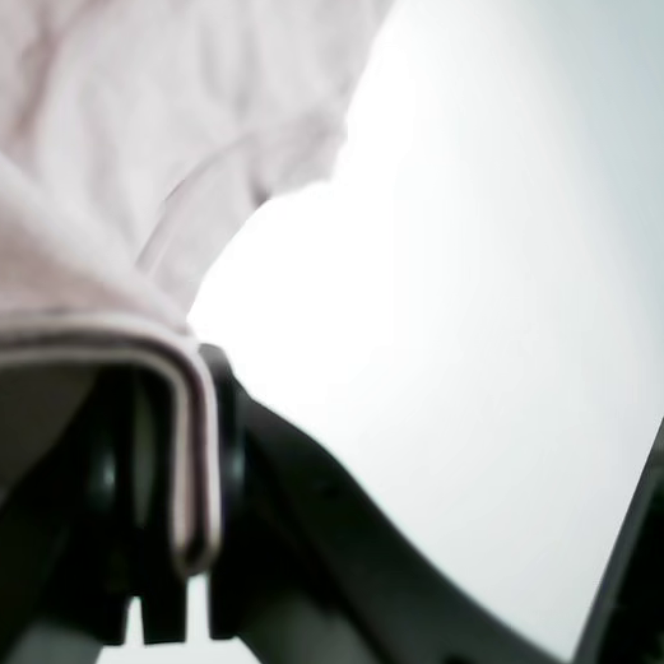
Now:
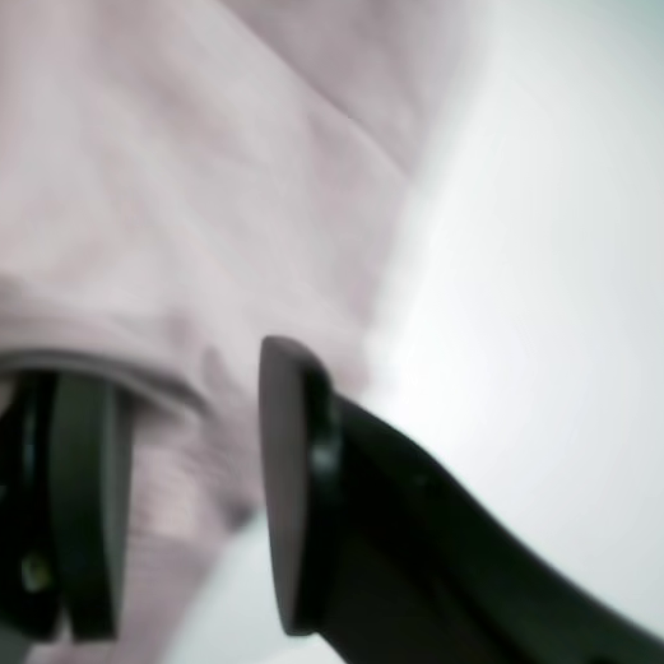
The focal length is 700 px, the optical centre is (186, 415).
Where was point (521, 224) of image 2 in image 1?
[457, 68]
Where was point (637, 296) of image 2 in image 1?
[504, 147]
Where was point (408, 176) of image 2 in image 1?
[407, 0]
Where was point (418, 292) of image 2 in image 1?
[394, 84]
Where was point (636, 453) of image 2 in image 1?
[478, 246]
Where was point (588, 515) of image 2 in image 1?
[446, 272]
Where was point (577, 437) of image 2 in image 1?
[452, 221]
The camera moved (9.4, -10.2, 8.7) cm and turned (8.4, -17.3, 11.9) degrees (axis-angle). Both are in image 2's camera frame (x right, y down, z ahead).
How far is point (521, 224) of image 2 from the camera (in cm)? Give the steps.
Same point in image 1: (457, 68)
Lens distortion: small
With the camera's turn undone = (457, 68) rotated by (-8.4, 17.3, -11.9) degrees = (627, 70)
Parallax in y = 70 - 224 = -154 px
Pixels from centre = 70 - 415 = -345 px
Depth = (focal length * move down - pixels from centre * move ahead) / parallax = (700 * (-10.2) - (-345) * 8.7) / (-154) = (-7140 - (-3001.5)) / (-154) = -4138.5 / (-154) = 26.9 cm
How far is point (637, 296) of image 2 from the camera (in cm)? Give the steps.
Same point in image 1: (504, 147)
Lens distortion: small
With the camera's turn undone = (504, 147) rotated by (-8.4, 17.3, -11.9) degrees = (712, 129)
Parallax in y = 129 - 296 = -167 px
Pixels from centre = 129 - 415 = -286 px
Depth = (focal length * move down - pixels from centre * move ahead) / parallax = (700 * (-10.2) - (-286) * 8.7) / (-167) = (-7140 - (-2488.2)) / (-167) = -4651.8 / (-167) = 27.9 cm
